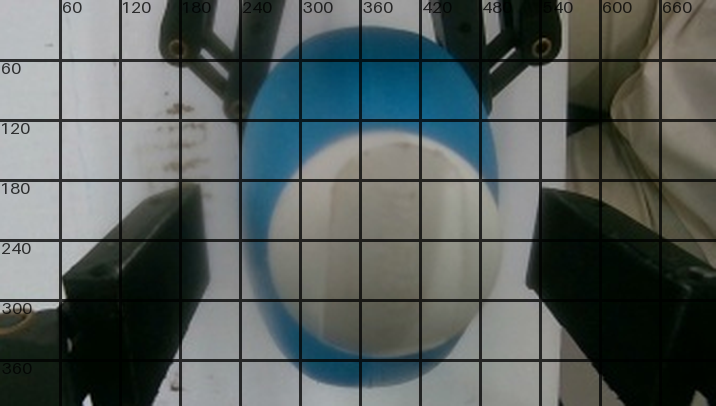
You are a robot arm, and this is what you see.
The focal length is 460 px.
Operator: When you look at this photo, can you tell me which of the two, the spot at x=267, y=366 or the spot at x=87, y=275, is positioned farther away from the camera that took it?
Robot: spot at x=267, y=366
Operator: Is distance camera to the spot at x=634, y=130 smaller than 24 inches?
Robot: yes
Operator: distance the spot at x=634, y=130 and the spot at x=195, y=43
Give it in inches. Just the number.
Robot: 16.4
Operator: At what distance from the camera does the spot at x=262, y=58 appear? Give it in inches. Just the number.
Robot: 4.6
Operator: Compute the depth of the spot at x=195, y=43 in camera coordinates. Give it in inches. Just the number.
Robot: 4.4
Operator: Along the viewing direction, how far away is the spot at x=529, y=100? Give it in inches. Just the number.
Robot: 11.3
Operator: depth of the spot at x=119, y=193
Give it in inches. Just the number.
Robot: 10.6
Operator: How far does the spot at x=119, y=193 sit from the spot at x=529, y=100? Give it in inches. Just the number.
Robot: 10.1
